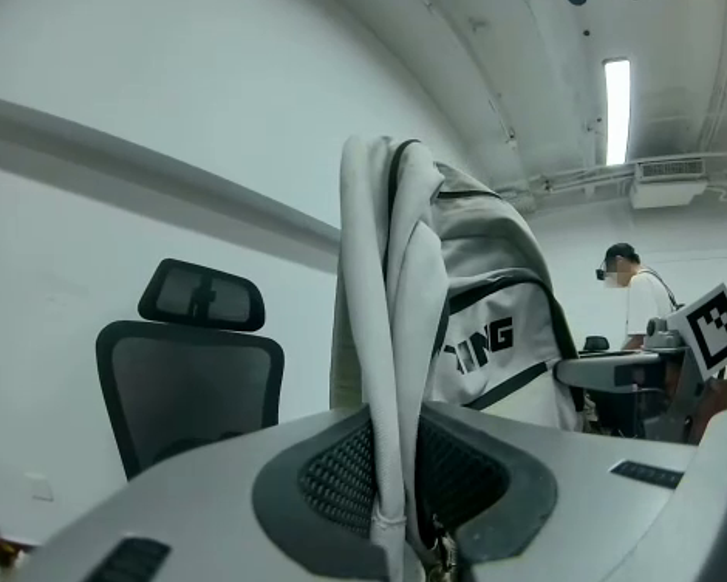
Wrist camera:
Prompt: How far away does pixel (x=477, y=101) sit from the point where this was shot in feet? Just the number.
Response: 4.8

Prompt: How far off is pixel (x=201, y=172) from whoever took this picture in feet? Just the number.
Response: 1.9

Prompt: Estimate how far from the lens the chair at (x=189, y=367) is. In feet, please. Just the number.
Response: 1.7

